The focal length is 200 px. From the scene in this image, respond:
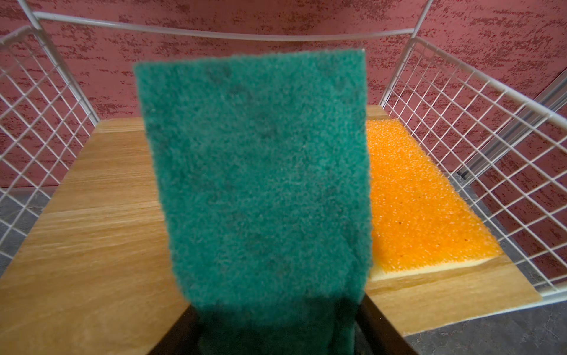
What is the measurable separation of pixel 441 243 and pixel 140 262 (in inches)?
6.63

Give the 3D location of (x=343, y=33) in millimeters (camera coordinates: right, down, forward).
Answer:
(89, -190, 286)

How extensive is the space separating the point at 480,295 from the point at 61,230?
250 millimetres

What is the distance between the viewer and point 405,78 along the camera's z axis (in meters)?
0.348

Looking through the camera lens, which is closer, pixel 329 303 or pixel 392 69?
pixel 329 303

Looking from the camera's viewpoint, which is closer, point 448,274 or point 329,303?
point 329,303

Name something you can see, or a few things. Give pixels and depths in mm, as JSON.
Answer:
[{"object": "dark green sponge", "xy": [255, 172], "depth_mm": 59}, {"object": "orange sponge", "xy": [414, 200], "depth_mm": 125}]

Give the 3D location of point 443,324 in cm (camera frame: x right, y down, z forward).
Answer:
(8.4, 7.2, 10.4)

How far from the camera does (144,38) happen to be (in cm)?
26.5

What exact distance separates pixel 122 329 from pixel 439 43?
46.9cm

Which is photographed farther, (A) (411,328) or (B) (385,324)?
(A) (411,328)

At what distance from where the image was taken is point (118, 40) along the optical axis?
10.39 inches

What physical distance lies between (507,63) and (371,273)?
49.1cm

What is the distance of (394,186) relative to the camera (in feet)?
0.429

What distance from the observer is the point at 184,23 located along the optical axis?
0.848 feet

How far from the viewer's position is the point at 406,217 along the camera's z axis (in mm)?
117

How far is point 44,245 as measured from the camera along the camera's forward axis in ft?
0.381

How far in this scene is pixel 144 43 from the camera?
26.9 centimetres
